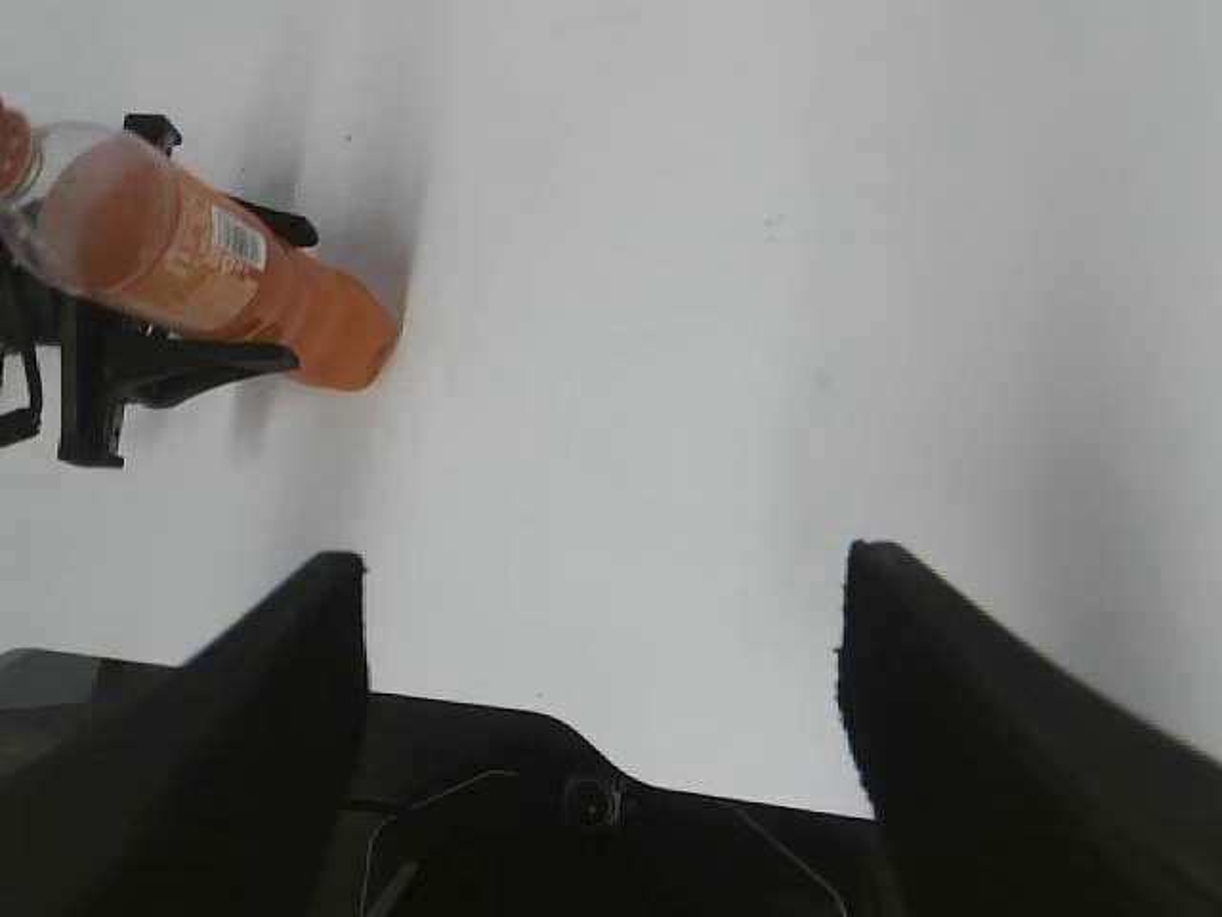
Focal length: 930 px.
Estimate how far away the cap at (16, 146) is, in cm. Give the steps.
True size ~ 2.2 cm
Edge pixels: (16, 111), (16, 184)
Size in the image = 184 - 111 = 73 px
Distance = focal length * true size / size in the image = 930 * 2.2 / 73 = 28.0 cm
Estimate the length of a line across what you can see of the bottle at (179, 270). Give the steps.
True size ~ 5.5 cm
Edge pixels: (160, 323), (210, 190)
Size in the image = sqrt((210 - 160)**2 + (323 - 190)**2) = 142 px
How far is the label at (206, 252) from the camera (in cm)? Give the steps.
True size ~ 5.3 cm
Edge pixels: (167, 323), (233, 205)
Size in the image = sqrt((233 - 167)**2 + (323 - 205)**2) = 135 px
Distance = focal length * true size / size in the image = 930 * 5.3 / 135 = 36.5 cm
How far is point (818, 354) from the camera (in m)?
0.43
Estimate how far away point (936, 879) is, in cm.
9.3
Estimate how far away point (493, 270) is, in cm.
48.4
